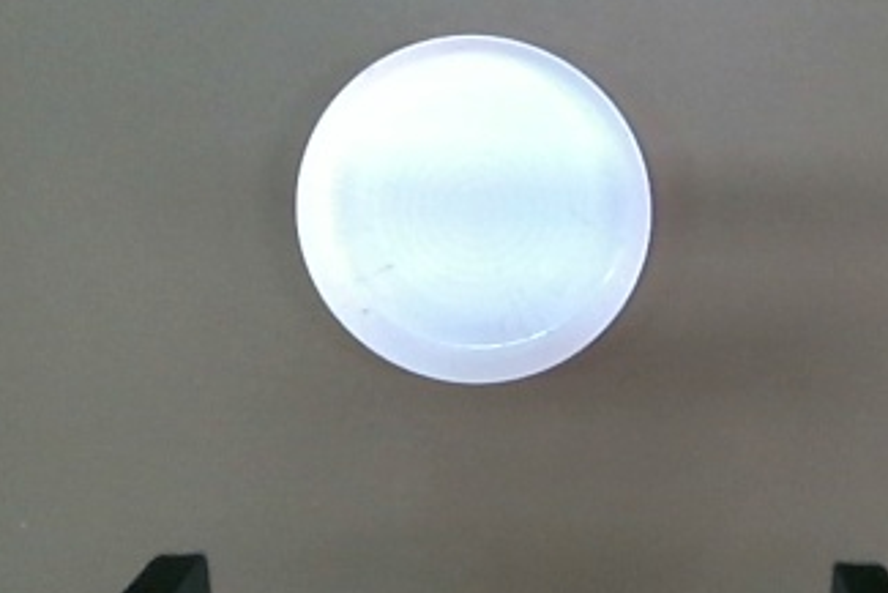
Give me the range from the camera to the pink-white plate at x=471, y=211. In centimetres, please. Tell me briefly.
The pink-white plate at x=471, y=211 has a depth from the camera of 55.9 cm.
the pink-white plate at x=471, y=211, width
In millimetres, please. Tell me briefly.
From the image, the width of the pink-white plate at x=471, y=211 is estimated at 184 mm.
